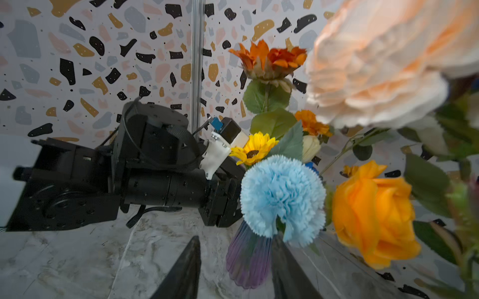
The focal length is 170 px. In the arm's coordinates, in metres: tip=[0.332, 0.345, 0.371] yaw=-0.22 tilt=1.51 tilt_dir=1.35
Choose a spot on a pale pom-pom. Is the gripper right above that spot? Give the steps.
Pale pom-pom: pixel (283, 196)
Where the gripper would land: below the image
Offset right in the image ≈ 0.040 m
Offset up in the image ≈ 0.048 m
Image right, in the arm's axes = (cos(yaw), sin(yaw)) = (cos(-0.22), sin(-0.22)) = (0.976, -0.218)
Image up, in the arm's axes = (-sin(yaw), cos(yaw)) = (0.218, 0.976)
Move = offset right * image right + offset up * image up = 0.040 * (0.976, -0.218) + 0.048 * (0.218, 0.976) = (0.050, 0.038) m
New position = tip + move = (0.332, 0.345) + (0.050, 0.038) = (0.382, 0.383) m
Length of the move = sqrt(0.050^2 + 0.038^2) = 0.063 m
Lined up (within 0.02 m)? 0.063 >= 0.02, so no
